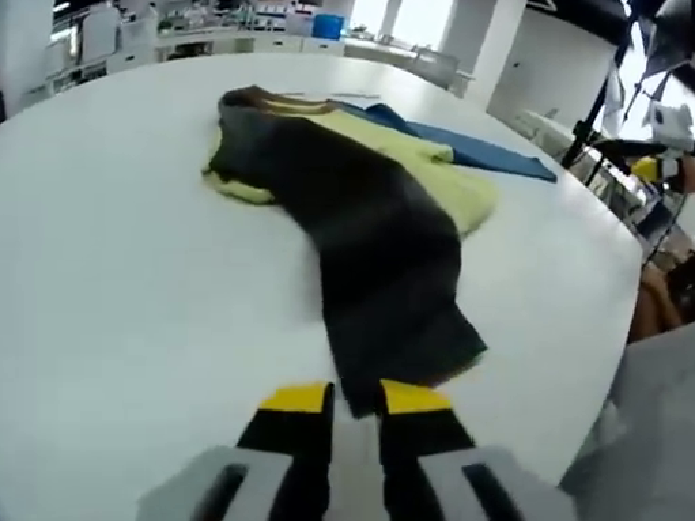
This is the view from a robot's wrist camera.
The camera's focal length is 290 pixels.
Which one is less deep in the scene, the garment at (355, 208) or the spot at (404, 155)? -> garment at (355, 208)
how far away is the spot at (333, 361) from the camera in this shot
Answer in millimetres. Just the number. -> 138
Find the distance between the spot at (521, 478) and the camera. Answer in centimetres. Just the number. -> 4.7
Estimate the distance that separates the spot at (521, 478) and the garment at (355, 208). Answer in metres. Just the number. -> 0.160
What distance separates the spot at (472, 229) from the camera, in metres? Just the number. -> 0.243
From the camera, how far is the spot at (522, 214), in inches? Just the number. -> 11.8
